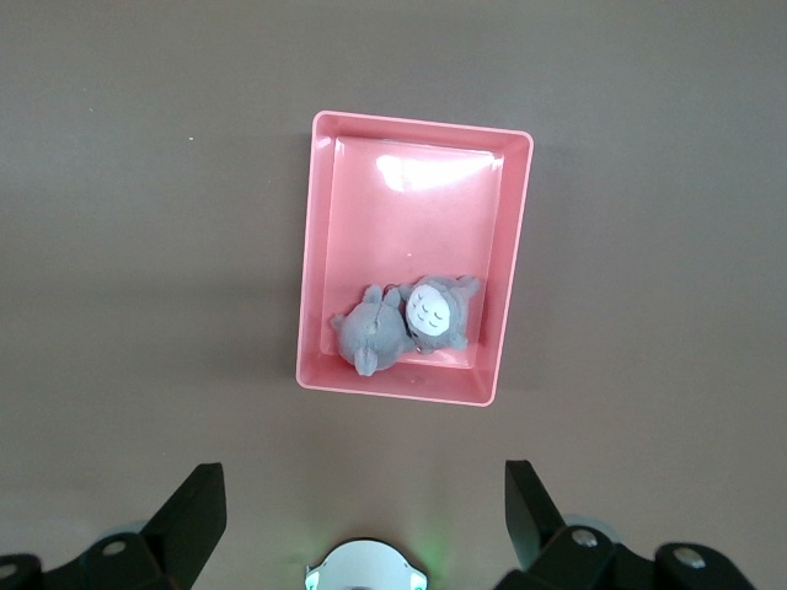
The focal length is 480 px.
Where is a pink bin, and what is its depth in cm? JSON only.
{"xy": [413, 199], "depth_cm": 62.6}
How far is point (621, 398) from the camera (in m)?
0.68
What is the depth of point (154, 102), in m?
0.61
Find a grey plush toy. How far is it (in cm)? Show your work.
Location: (373, 334)
Edge pixels: (362, 299), (383, 369)
Size in the image = sqrt((383 - 362)^2 + (369 - 299)^2) = 73 px
Actual size: about 9.3 cm
Distance = focal length * actual size / size in the image = 480 * 9.3 / 73 = 61.2 cm
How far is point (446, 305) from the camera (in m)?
0.58
